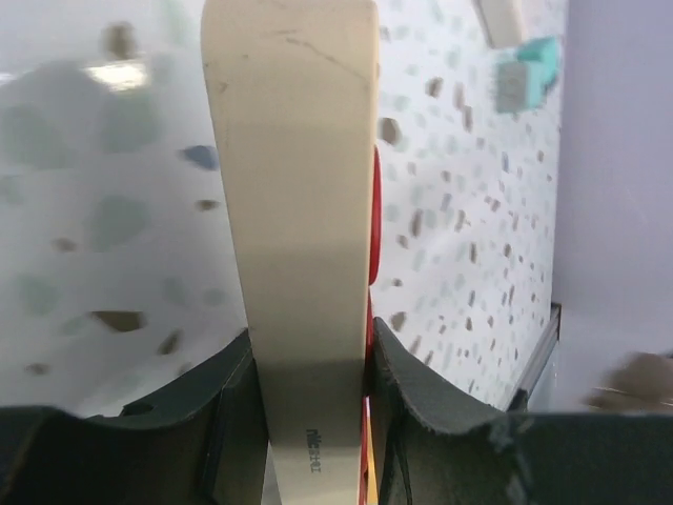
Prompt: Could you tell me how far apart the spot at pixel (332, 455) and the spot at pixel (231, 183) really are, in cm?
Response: 8.9cm

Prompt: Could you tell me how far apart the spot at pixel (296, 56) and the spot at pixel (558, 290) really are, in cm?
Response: 73.1cm

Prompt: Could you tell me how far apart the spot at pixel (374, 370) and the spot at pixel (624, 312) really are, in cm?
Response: 69.4cm

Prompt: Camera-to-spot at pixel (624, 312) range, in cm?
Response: 64.0cm

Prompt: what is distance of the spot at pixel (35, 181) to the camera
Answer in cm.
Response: 11.4cm

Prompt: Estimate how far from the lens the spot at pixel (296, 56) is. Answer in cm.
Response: 6.6cm

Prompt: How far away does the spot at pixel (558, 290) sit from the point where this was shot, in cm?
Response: 68.9cm

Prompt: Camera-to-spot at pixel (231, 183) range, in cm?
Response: 7.6cm

